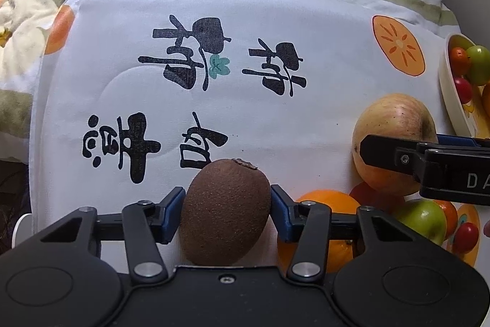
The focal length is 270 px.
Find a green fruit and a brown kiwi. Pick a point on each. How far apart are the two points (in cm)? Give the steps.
Green fruit: at (424, 215), depth ≈ 14.1 cm
Brown kiwi: at (228, 197), depth ≈ 12.5 cm
Gap in the image plane ≈ 13.8 cm
Depth gap = 14.1 - 12.5 = 1.6 cm
Straight-line distance = √(gap in the image plane² + depth gap²) = √(13.8² + 1.6²) = 13.9 cm
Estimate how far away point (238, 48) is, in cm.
20.7
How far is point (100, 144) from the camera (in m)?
0.167
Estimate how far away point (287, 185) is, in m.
0.181
